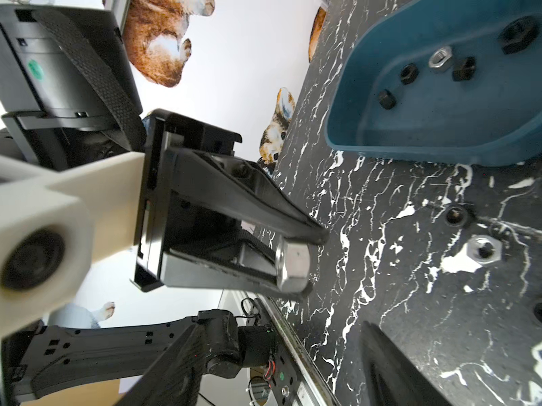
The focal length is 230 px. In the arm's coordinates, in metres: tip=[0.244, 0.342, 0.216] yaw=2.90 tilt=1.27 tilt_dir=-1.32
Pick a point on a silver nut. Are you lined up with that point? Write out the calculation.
Silver nut: pixel (485, 247)
Spot straight below the gripper: (483, 344)
Offset right in the picture: about 0.029 m
Offset up in the picture: about 0.070 m
Picture right, in the arm's axes = (cos(yaw), sin(yaw)) = (cos(2.90), sin(2.90)) = (-0.971, 0.239)
Picture up, in the arm's axes = (-sin(yaw), cos(yaw)) = (-0.239, -0.971)
Move = offset right * picture right + offset up * picture up = 0.029 * (-0.971, 0.239) + 0.070 * (-0.239, -0.971) = (-0.045, -0.061) m
New position = tip + move = (0.244, 0.342) + (-0.045, -0.061) = (0.199, 0.281) m
Distance to move = sqrt((-0.045)^2 + (-0.061)^2) = 0.076 m
Lined up (within 0.02 m)? 0.076 >= 0.02, so no
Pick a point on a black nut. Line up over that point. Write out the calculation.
Black nut: pixel (519, 34)
Spot straight below the gripper: (483, 344)
Offset right in the picture: about 0.123 m
Offset up in the picture: about 0.234 m
Picture right, in the arm's axes = (cos(yaw), sin(yaw)) = (cos(2.90), sin(2.90)) = (-0.971, 0.239)
Picture up, in the arm's axes = (-sin(yaw), cos(yaw)) = (-0.239, -0.971)
Move = offset right * picture right + offset up * picture up = 0.123 * (-0.971, 0.239) + 0.234 * (-0.239, -0.971) = (-0.175, -0.198) m
New position = tip + move = (0.244, 0.342) + (-0.175, -0.198) = (0.069, 0.144) m
Distance to move = sqrt((-0.175)^2 + (-0.198)^2) = 0.264 m
Lined up before moving (within 0.02 m)? 0.264 >= 0.02, so no
